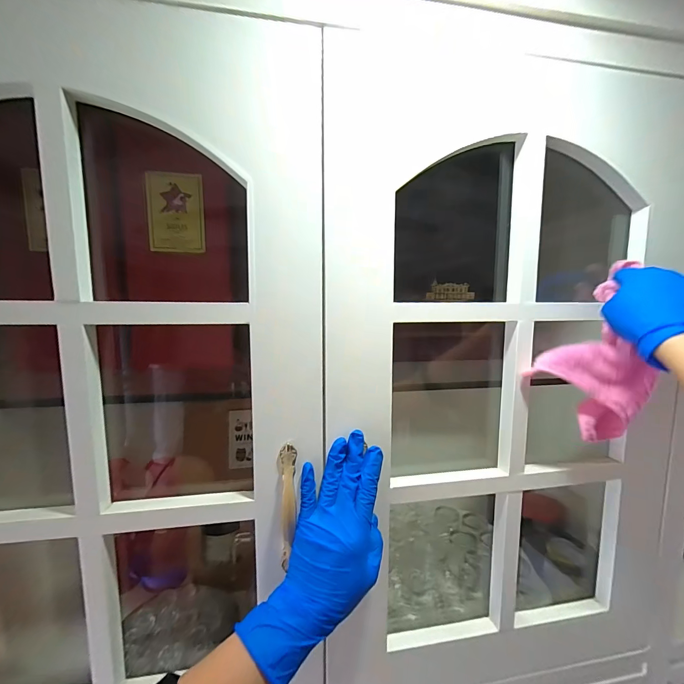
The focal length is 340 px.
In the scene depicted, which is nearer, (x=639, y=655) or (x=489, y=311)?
(x=489, y=311)

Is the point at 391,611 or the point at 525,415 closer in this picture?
the point at 525,415

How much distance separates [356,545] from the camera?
12.55 inches

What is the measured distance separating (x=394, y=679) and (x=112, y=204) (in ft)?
2.335

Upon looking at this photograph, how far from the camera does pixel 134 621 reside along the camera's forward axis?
18.39 inches

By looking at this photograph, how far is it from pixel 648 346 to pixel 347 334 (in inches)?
10.64

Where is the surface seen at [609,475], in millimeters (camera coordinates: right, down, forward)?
(352, 175, 441)

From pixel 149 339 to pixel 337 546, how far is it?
12.55 inches

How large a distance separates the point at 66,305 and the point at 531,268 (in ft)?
1.495

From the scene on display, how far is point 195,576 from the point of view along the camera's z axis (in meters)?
0.561

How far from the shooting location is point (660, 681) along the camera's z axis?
480mm

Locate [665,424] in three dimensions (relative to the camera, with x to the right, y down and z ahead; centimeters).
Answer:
(41.9, 10.7, 43.5)

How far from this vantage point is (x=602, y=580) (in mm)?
458

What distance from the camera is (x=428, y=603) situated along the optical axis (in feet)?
1.709

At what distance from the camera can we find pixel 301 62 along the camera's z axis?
382 mm

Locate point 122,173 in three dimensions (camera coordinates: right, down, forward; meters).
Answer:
(-0.275, -0.211, 0.430)

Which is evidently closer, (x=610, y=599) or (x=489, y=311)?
(x=489, y=311)

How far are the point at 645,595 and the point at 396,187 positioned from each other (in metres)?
0.621

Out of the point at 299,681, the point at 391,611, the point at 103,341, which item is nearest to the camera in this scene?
the point at 103,341

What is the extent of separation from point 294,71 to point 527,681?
81.4cm

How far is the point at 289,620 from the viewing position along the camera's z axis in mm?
295

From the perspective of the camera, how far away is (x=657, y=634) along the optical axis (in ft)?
1.545

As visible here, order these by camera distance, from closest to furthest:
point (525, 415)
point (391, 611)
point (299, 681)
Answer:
point (525, 415)
point (299, 681)
point (391, 611)
